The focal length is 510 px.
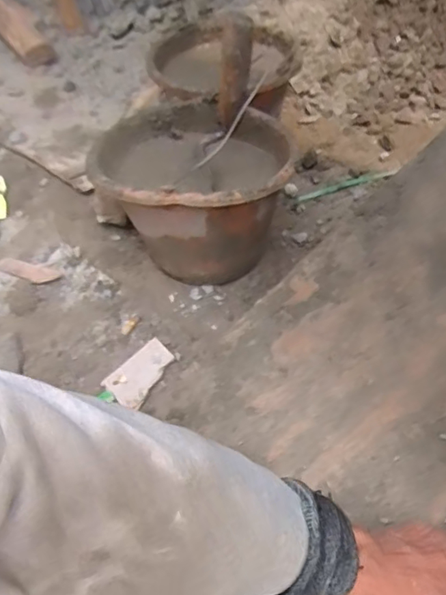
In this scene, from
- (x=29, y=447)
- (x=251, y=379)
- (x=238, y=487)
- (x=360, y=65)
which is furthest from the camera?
(x=360, y=65)

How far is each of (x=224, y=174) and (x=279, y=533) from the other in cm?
50.3

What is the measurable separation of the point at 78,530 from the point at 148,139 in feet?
1.93

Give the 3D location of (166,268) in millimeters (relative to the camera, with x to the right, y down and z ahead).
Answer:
(-70, -35, 732)

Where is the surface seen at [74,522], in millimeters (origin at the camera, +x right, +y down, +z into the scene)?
(-70, 112, 253)

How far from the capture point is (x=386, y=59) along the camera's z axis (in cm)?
101.3

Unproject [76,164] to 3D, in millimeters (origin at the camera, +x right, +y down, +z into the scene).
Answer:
(-230, -209, 903)

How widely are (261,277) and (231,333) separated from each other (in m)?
0.18

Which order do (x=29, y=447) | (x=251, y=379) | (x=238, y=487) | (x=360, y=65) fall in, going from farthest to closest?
(x=360, y=65) > (x=251, y=379) > (x=238, y=487) > (x=29, y=447)

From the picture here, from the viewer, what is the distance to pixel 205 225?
64.3 cm

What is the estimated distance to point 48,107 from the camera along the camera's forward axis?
1093 mm

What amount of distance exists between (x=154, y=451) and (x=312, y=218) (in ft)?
2.01

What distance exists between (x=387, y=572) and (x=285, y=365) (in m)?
0.26

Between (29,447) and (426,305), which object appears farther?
(426,305)

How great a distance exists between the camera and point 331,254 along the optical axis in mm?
639

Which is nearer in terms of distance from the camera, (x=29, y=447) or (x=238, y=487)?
(x=29, y=447)

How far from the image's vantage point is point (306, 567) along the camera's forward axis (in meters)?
0.29

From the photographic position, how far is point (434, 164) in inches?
28.59

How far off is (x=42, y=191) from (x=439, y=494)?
30.22 inches

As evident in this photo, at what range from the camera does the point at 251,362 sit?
56.1 cm

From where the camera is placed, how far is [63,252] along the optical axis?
839 millimetres

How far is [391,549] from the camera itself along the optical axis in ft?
1.10
